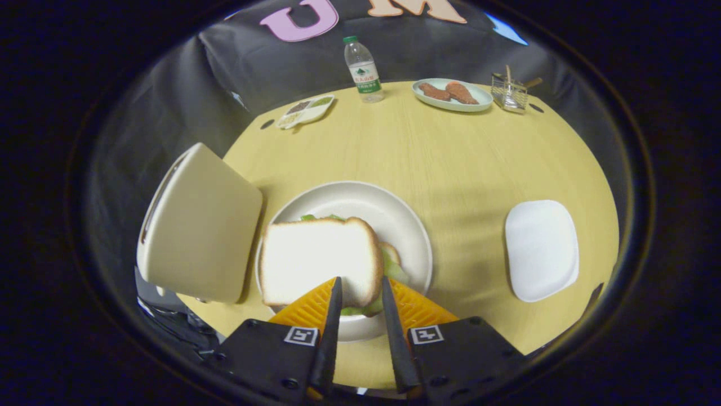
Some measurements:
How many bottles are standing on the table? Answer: Just one
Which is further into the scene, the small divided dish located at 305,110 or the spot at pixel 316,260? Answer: the small divided dish located at 305,110
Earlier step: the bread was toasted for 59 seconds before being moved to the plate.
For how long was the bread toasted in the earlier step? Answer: The bread was toasted for 59 seconds.
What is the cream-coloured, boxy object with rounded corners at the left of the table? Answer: It is a toaster.
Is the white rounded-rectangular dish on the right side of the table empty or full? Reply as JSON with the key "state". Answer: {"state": "empty"}
